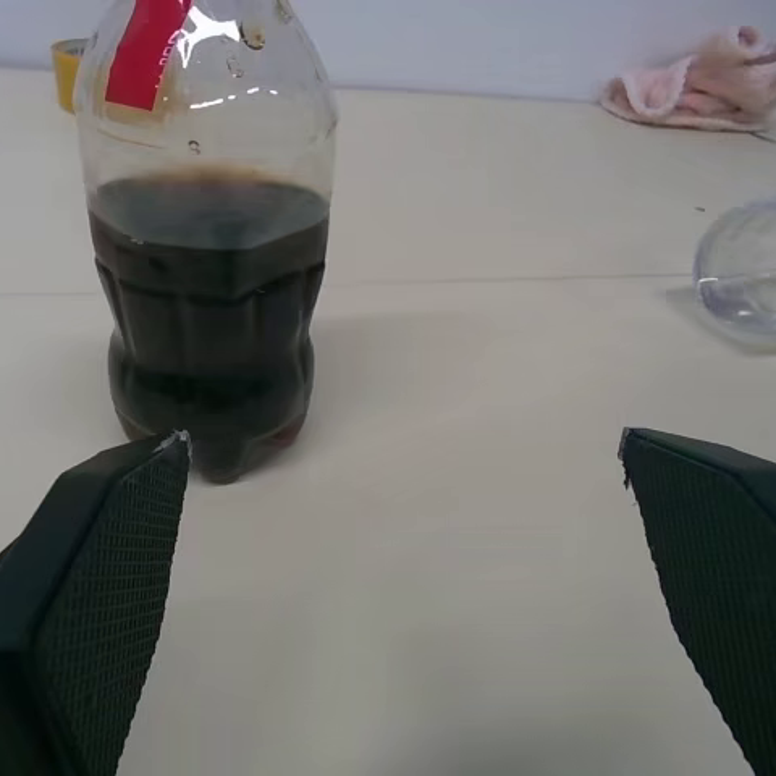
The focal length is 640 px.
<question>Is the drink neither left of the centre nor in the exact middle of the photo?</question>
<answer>no</answer>
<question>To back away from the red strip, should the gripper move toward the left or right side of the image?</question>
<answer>right</answer>
